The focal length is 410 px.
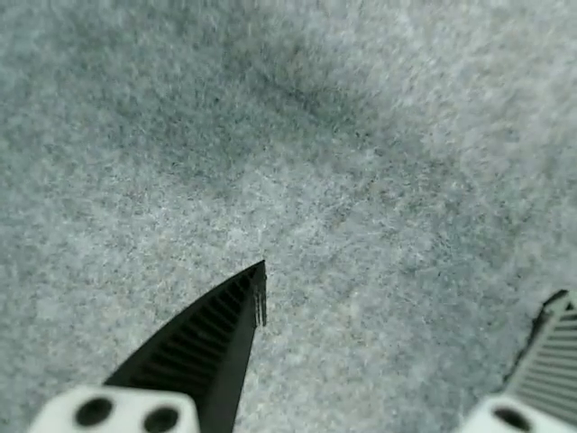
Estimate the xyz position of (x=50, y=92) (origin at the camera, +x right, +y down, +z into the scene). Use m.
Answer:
(-0.082, -0.043, 0.141)

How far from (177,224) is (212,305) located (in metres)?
0.051

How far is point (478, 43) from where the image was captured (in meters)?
0.144

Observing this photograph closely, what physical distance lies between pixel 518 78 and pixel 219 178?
0.113 meters

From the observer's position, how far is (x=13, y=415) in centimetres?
15.6

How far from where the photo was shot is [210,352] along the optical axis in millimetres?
93

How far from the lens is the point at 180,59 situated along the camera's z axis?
141mm

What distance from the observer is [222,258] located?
0.151m

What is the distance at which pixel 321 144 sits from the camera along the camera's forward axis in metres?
0.147

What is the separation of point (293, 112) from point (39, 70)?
0.088 meters

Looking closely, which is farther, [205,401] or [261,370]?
[261,370]

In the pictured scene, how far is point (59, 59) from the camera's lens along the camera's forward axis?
0.459 feet

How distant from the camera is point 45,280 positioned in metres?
0.150

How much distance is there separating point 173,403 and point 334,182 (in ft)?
0.315

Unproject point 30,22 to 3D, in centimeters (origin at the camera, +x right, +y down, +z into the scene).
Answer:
(-8.8, -6.7, 13.8)

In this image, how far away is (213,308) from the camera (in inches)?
4.15

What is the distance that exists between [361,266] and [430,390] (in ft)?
0.188

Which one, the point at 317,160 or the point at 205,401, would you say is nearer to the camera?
the point at 205,401

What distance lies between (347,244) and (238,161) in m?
0.050

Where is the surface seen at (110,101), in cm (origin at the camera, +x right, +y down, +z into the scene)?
(-6.2, -4.0, 14.2)

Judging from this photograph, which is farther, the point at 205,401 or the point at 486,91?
the point at 486,91
